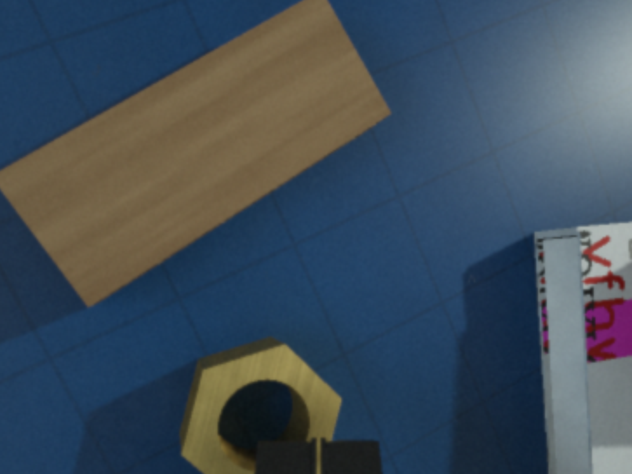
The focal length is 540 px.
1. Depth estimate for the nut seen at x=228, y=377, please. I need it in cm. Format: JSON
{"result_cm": 11.4}
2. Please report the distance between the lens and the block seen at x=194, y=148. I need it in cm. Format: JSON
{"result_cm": 11.6}
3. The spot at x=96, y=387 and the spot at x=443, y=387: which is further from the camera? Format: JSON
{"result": "spot at x=443, y=387"}
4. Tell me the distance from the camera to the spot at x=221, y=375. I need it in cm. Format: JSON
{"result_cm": 11.4}
